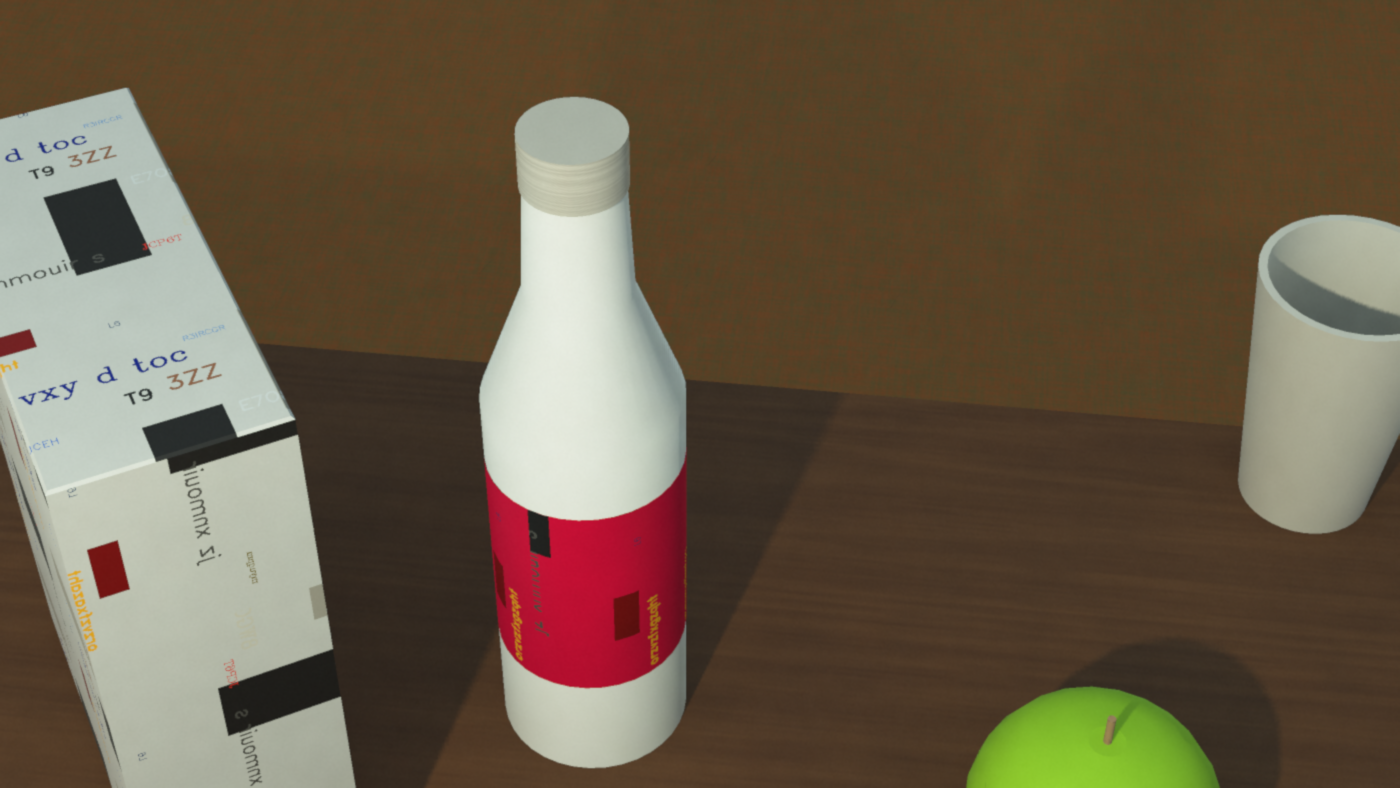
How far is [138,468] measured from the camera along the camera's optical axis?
1.752 ft

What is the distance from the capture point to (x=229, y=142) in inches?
90.53

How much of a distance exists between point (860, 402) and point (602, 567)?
0.217 m

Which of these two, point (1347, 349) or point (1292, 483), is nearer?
point (1347, 349)

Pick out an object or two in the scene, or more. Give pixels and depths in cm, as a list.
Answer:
- cup (1322, 372): 73.9 cm

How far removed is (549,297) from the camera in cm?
60.6

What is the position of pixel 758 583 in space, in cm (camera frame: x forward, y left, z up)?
(78.0, -2.0, -6.6)

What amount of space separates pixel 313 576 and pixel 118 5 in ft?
6.679

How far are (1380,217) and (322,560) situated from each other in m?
1.659

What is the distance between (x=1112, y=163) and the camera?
228.0 centimetres

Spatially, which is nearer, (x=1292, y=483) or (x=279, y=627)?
(x=279, y=627)

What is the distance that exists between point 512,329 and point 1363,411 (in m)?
0.303

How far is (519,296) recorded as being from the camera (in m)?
0.622

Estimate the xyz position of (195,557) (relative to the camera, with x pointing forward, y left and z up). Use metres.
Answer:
(0.561, 0.127, -0.041)

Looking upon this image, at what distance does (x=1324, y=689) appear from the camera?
746 millimetres

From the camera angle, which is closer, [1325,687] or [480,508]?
[1325,687]

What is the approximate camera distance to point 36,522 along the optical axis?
632 mm

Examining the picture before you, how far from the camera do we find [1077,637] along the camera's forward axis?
2.501 feet
